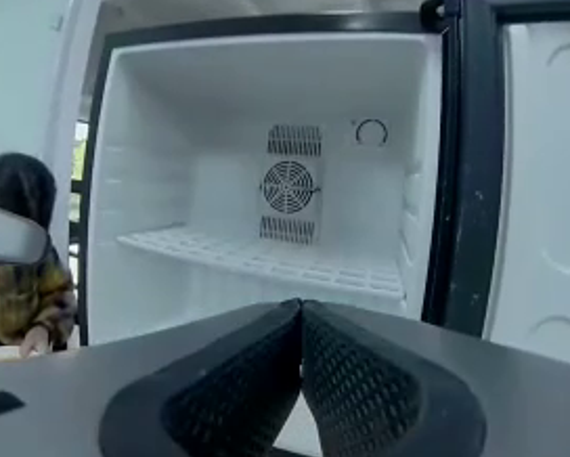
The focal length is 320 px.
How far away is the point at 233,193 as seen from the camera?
0.529 meters

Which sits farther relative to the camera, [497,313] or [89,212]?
[89,212]

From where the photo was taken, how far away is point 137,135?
39.7cm

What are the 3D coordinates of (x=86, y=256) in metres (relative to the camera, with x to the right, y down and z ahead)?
(-0.247, 0.044, 0.374)

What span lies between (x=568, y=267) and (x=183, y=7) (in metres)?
3.645

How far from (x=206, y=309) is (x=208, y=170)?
24.5 cm

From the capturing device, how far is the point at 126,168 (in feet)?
1.294

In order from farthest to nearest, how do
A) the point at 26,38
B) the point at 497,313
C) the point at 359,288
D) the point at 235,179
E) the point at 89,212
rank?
the point at 26,38
the point at 235,179
the point at 89,212
the point at 359,288
the point at 497,313

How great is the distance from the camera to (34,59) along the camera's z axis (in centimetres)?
114.0

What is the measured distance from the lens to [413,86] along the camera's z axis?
0.283 m

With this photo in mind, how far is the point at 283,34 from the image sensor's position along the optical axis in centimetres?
26.2

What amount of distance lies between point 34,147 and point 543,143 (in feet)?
5.826

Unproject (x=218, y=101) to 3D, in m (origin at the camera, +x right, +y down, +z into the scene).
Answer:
(-0.110, -0.201, 0.479)

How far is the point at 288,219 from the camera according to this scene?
1.645 ft

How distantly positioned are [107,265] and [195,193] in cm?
20.3

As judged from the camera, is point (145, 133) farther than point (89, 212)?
Yes

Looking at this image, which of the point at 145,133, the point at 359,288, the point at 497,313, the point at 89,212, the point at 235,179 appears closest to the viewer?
the point at 497,313

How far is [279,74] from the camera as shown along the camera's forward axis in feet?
1.119

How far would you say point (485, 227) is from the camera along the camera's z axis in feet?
0.598

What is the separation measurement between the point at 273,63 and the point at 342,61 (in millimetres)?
79

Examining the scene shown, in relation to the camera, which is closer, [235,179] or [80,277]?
[80,277]

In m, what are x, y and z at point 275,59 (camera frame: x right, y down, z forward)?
(-0.012, -0.178, 0.304)

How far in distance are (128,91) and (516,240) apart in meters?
0.438
